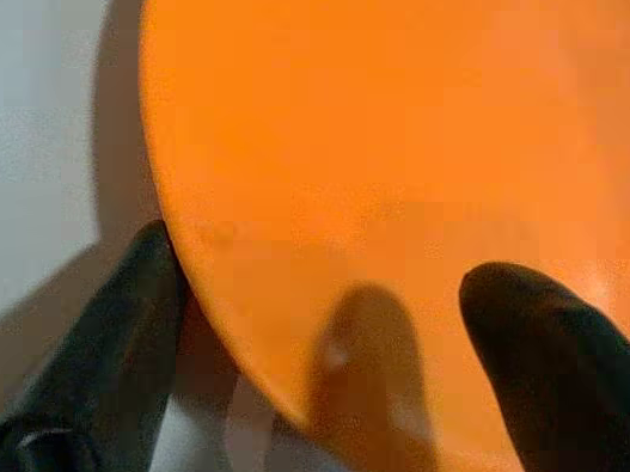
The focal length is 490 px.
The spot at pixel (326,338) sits 0.094m from the camera.
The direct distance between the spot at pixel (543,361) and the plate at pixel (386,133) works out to 0.070m.
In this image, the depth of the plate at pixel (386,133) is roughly 0.126m.
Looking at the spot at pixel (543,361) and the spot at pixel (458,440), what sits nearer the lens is the spot at pixel (543,361).
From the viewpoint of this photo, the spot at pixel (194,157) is 0.088m away.
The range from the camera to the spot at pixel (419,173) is 0.128m.
